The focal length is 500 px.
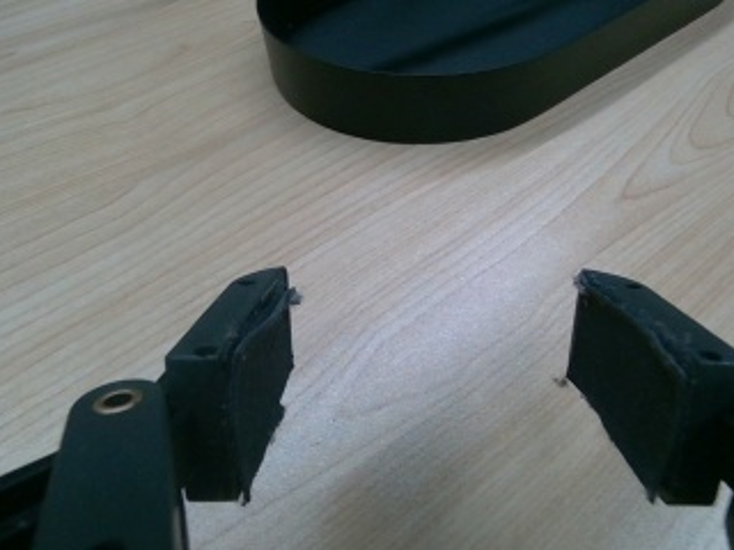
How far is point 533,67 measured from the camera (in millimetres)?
191

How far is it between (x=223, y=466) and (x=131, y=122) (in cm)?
20.5

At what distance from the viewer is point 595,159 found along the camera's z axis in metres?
0.194

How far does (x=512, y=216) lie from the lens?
0.584ft

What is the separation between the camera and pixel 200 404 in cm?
7.0

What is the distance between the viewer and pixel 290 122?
0.222 metres

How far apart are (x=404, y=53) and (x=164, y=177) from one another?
0.132m

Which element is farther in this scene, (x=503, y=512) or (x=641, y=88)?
(x=641, y=88)

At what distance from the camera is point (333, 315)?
157 millimetres

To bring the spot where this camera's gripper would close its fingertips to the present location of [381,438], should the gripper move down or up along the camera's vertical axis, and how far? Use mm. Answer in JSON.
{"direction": "down", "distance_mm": 36}

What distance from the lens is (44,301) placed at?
0.169m

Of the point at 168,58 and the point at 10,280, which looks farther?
the point at 168,58

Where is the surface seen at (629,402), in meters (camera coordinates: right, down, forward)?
(0.043, 0.021, 0.079)

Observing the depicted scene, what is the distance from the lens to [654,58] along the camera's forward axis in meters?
0.236

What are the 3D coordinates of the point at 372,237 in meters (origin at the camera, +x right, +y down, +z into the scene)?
(0.002, -0.013, 0.176)

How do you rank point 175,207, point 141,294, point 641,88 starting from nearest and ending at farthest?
point 141,294, point 175,207, point 641,88

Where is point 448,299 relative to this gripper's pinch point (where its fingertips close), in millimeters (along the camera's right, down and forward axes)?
(12, 0, 45)

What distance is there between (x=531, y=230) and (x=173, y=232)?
0.423 ft

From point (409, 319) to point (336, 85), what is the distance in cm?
10.2

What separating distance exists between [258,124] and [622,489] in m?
0.193

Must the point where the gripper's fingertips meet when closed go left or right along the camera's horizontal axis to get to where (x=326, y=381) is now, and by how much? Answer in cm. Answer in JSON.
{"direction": "left", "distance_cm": 2.5}

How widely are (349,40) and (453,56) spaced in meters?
0.056

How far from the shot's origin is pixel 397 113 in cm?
19.7

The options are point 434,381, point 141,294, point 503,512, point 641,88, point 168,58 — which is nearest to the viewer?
point 503,512

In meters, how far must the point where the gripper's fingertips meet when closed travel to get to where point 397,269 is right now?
0.055

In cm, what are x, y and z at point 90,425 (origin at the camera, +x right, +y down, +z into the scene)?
(-3.4, 1.9, 6.3)

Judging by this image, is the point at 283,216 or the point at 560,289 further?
the point at 283,216
